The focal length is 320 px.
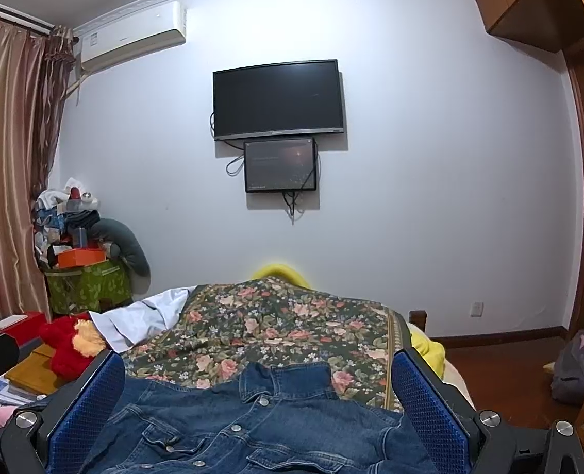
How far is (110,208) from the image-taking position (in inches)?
76.91

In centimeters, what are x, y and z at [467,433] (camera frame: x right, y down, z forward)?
(4.9, 5.1, 6.3)

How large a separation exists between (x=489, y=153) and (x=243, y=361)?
1.832m

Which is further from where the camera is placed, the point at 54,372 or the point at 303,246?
the point at 303,246

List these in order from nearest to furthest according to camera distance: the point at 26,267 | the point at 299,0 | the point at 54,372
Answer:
the point at 54,372
the point at 26,267
the point at 299,0

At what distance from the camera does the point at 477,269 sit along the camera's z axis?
1731 mm

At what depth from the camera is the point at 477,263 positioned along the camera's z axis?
5.664 feet

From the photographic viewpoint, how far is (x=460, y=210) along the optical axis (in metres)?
1.702

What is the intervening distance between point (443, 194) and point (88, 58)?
2591 millimetres

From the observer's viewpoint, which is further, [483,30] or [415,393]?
[483,30]

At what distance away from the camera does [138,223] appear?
1.943m

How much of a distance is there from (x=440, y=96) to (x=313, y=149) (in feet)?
2.866

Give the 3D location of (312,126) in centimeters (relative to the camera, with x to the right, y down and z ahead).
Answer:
(12.1, -61.6, 169.2)

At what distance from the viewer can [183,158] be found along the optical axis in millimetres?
1859

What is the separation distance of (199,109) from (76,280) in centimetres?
129.0

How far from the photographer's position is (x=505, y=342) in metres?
1.714

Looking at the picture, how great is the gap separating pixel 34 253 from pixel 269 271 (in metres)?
1.556

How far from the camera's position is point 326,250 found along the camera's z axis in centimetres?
183.3

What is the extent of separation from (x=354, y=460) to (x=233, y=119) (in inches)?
69.19

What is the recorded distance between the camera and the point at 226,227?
188.5 centimetres

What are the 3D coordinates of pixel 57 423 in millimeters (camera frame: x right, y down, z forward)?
(-61, 49, 55)

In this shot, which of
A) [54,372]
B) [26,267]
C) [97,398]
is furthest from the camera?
[26,267]
